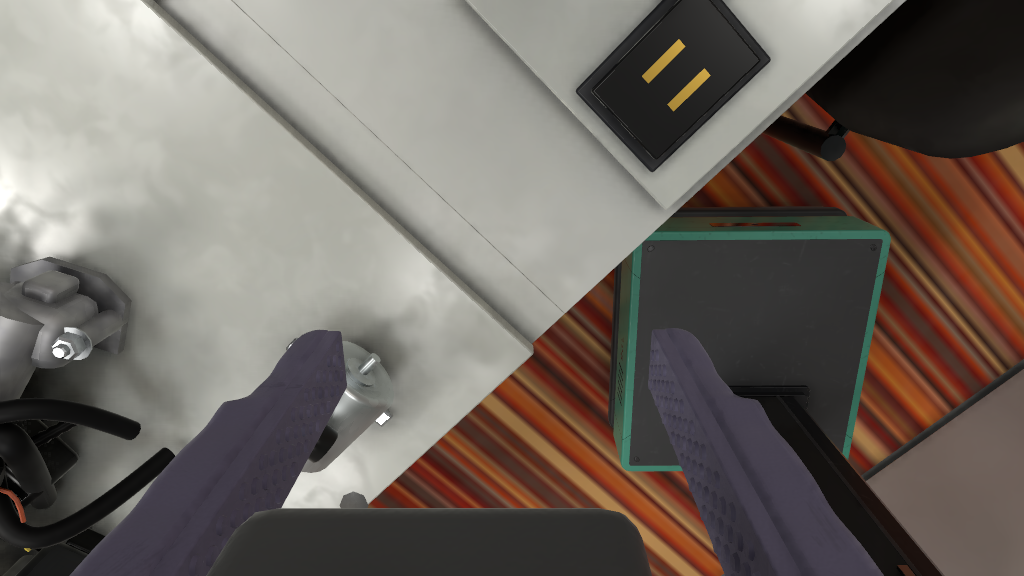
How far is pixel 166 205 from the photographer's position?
0.434 meters

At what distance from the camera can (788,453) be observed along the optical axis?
10.9cm

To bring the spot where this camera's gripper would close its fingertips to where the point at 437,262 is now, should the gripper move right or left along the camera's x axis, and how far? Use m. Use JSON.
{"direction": "left", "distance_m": 0.050}

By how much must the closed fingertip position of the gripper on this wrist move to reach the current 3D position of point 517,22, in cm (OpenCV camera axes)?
(0.8, -18.5, 22.5)

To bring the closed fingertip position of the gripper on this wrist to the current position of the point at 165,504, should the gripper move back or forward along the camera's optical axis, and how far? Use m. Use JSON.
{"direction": "back", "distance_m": 0.069}

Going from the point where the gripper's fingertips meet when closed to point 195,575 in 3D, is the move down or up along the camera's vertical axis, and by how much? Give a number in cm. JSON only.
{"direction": "down", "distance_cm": 2.3}

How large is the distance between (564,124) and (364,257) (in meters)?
0.167

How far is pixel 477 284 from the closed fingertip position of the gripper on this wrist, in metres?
0.300

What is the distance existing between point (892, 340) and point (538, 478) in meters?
0.793

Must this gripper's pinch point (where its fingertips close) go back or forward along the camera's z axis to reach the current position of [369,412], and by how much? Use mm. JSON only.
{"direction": "forward", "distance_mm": 250}

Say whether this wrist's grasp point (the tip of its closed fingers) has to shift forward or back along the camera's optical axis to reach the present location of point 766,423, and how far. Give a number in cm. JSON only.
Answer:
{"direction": "back", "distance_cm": 4.8}

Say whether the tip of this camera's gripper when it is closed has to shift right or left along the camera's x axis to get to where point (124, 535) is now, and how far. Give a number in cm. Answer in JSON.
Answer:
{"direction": "left", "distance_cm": 5.2}

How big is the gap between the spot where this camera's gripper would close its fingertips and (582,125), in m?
0.295

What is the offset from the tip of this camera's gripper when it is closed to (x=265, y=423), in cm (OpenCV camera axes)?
(-4.4, 0.8, -4.6)

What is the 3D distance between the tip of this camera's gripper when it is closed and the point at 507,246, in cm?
29.3

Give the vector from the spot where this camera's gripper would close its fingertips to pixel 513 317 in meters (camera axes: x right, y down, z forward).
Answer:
(0.005, 0.004, 0.307)

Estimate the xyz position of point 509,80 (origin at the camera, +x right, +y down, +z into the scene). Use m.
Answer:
(-0.002, -0.138, 0.418)

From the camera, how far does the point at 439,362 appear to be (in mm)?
471

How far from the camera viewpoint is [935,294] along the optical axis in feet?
4.086

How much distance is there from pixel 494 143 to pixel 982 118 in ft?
0.996
